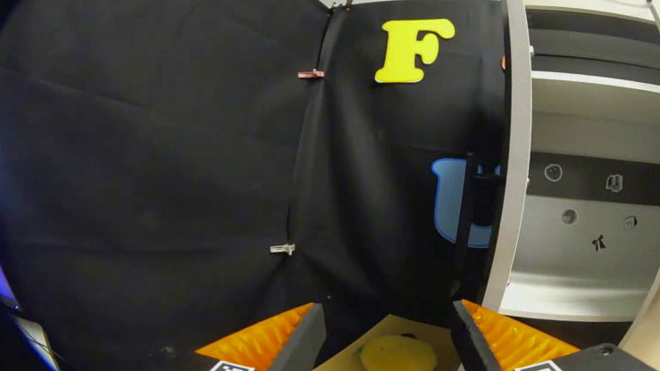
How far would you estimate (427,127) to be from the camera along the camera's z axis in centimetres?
92.1

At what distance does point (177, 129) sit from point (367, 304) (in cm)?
97.7

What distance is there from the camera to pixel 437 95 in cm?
89.6

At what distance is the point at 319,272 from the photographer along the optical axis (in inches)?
43.32

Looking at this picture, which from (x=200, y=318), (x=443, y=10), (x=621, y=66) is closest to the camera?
(x=621, y=66)

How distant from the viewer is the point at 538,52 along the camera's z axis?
48.5cm

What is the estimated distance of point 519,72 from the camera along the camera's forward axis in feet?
0.51

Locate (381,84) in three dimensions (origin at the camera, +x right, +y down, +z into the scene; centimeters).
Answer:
(18.4, -43.5, 100.3)

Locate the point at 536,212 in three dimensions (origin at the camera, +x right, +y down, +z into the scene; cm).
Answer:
(49.5, 8.4, 56.1)

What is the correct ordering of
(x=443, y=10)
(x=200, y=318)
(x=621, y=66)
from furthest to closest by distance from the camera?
1. (x=443, y=10)
2. (x=200, y=318)
3. (x=621, y=66)

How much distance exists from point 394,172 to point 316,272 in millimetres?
544

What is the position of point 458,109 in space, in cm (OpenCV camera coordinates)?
(42.5, -29.4, 85.8)

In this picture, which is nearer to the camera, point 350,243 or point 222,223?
point 222,223

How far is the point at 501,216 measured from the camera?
0.17 m

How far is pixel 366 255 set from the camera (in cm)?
105.5

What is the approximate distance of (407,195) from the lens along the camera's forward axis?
97.2 centimetres

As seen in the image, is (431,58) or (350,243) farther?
(350,243)

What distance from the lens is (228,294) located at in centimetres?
83.4

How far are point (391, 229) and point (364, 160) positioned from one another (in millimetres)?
302

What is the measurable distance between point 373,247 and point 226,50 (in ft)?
3.00

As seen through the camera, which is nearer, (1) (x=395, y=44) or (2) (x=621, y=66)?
(2) (x=621, y=66)

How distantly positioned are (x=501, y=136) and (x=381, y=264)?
0.68 m

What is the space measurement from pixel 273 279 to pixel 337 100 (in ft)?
2.64
